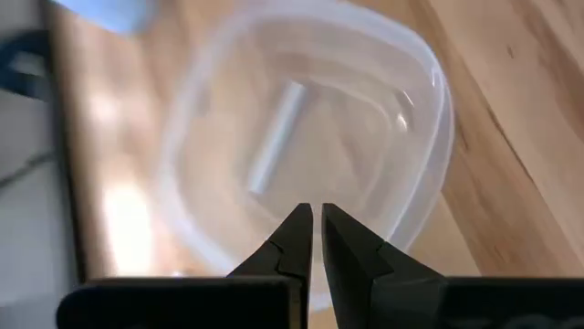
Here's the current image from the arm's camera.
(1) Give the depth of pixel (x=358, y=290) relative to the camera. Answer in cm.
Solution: 6.6
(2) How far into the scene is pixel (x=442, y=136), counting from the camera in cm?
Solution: 16.8
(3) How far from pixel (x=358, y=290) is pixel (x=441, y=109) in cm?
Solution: 14.0
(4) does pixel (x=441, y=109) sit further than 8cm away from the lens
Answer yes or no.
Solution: Yes.
